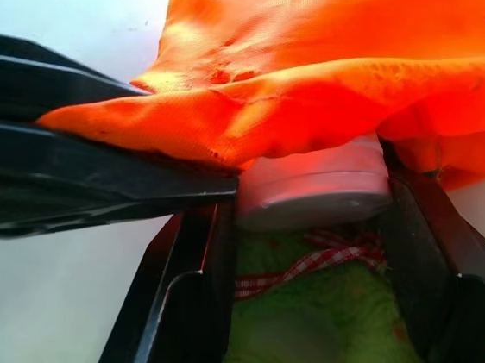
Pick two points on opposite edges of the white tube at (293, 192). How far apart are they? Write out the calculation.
Actual span ≈ 3.3 cm
Opposite edges: (238, 204), (387, 173)
Span in pixels = sqrt((387 - 238)^2 + (204 - 173)^2) = 152 px
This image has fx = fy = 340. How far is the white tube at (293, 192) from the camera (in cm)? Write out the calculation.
Distance = focal length * actual span / span in pixels = 340 * 3.3 / 152 = 7.4 cm
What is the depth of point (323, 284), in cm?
8.3
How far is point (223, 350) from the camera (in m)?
0.07
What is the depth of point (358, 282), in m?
0.08
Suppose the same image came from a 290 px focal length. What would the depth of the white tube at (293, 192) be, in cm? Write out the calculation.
Distance = focal length * actual span / span in pixels = 290 * 3.3 / 152 = 6.3 cm
